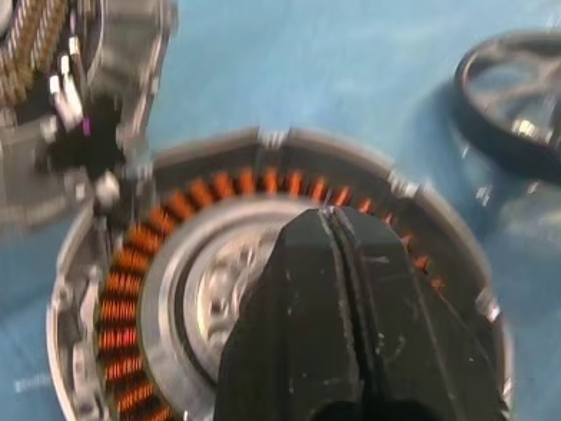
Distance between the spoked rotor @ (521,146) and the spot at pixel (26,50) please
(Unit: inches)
5.6 inches.
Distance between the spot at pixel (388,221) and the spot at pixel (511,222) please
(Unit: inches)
2.8 inches.
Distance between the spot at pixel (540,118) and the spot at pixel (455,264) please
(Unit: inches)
3.3 inches.
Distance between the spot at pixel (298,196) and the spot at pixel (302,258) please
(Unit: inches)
2.4 inches.
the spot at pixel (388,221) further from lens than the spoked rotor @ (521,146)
No.
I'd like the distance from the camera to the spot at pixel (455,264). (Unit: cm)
13.0 centimetres.
